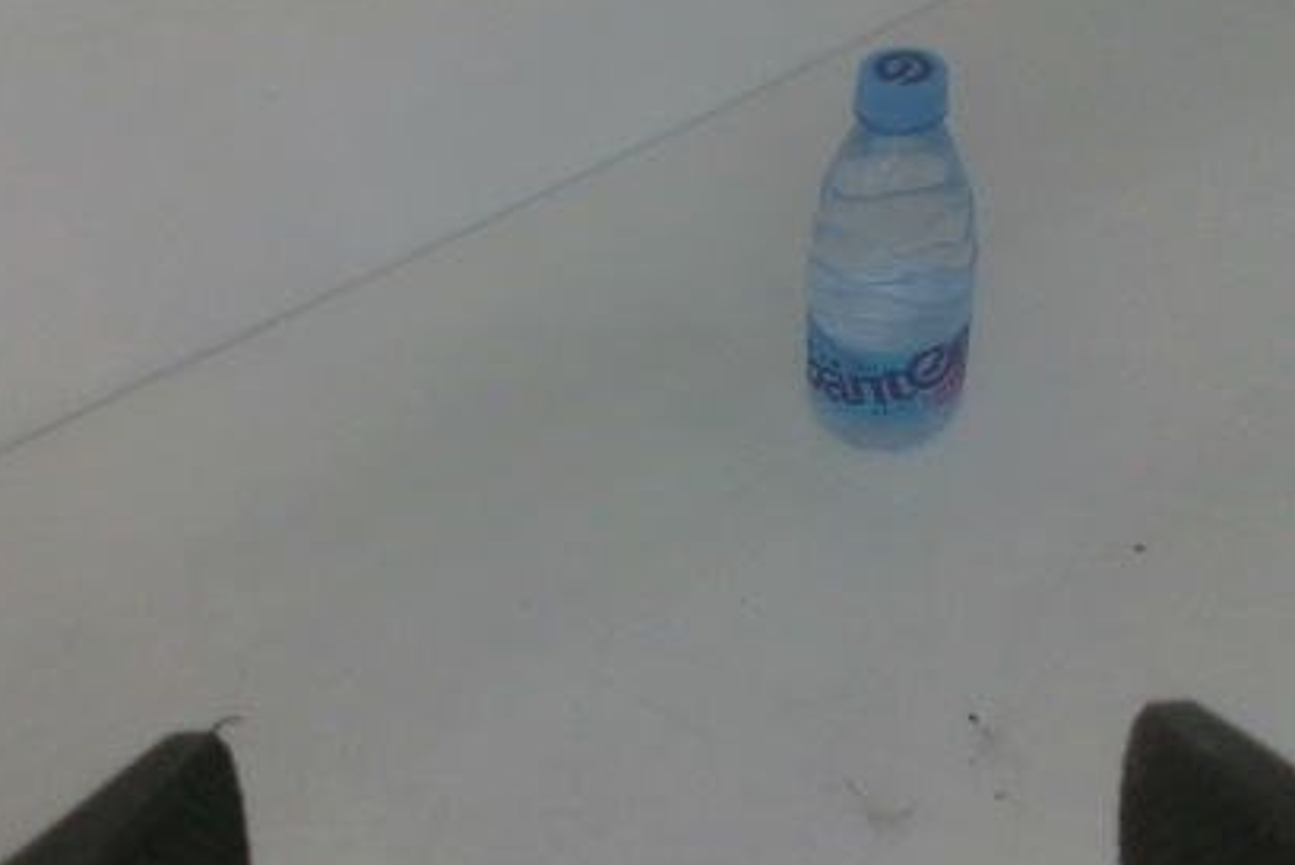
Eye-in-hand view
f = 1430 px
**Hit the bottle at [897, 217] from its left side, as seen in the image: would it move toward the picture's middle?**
no

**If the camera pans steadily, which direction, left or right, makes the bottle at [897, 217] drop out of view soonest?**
left

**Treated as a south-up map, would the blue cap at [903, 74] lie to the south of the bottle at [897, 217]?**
yes

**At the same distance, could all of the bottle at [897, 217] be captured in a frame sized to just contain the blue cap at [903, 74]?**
no

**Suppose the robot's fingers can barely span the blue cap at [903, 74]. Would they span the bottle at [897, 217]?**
no

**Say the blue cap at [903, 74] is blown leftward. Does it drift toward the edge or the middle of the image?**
the middle

